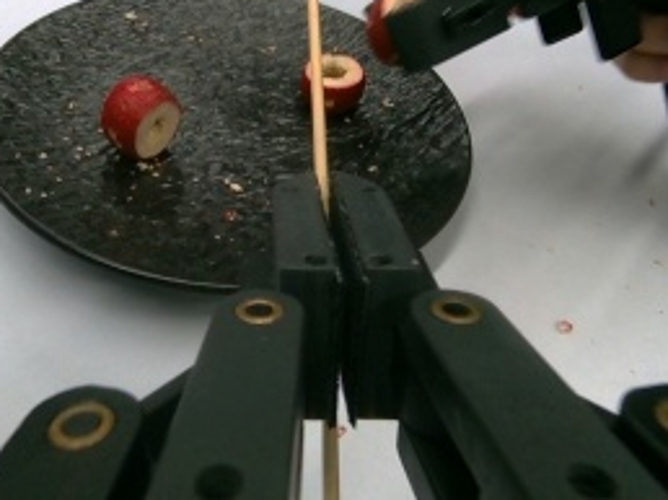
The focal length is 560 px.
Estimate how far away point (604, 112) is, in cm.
31.7
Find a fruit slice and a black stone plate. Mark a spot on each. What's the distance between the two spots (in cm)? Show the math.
Fruit slice: at (143, 110), depth ≈ 20.7 cm
Black stone plate: at (164, 218), depth ≈ 20.0 cm
Difference across the image ≈ 4.1 cm
Depth difference = 20.7 - 20.0 = 0.7 cm
Total distance = sqrt(difference across the image^2 + depth difference^2) = sqrt(4.1^2 + 0.7^2) = 4.2 cm
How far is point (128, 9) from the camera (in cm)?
29.2
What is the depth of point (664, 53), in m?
0.216
